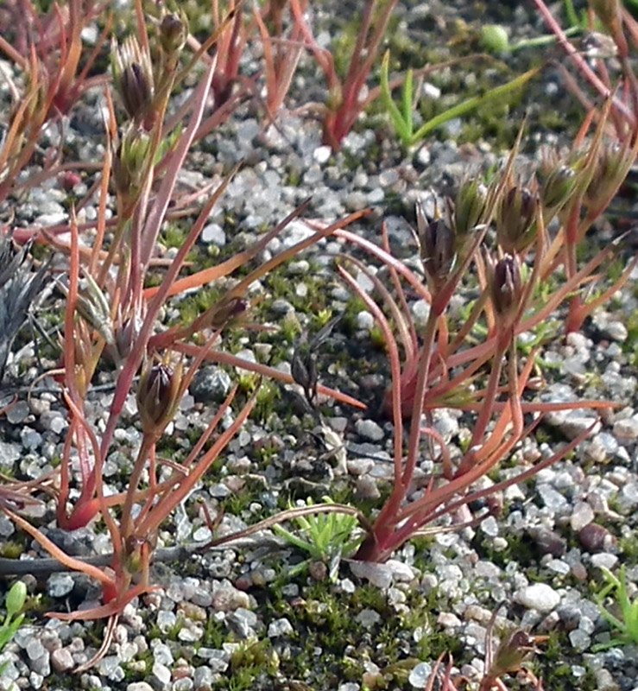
Prompt: how big is the green seedling at (441, 118) lengthwise
Response: 0.012 metres.

Prompt: Find the depth of the seed capsule at (435, 250).
Response: 0.093 metres.

Prompt: Work out how far the small stone at (538, 597) is from the camera's viewpoint.
Response: 0.107 metres.

